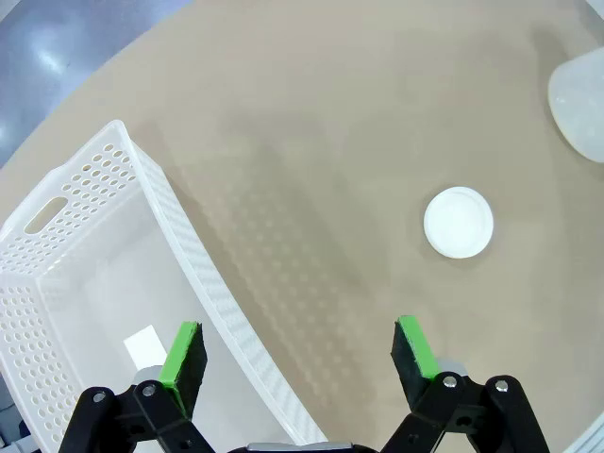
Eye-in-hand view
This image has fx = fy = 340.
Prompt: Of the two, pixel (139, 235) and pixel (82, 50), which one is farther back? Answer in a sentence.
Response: Pixel (82, 50) is the more distant one.

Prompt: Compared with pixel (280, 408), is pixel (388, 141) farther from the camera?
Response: yes

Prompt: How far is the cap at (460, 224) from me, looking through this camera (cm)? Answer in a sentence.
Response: It's roughly 23.8 cm from the lens.

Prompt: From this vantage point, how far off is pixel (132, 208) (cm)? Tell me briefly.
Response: 26.9 cm, roughly.

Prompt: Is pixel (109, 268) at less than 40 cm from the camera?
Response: yes

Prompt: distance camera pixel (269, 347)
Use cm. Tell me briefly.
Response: About 24.7 cm.

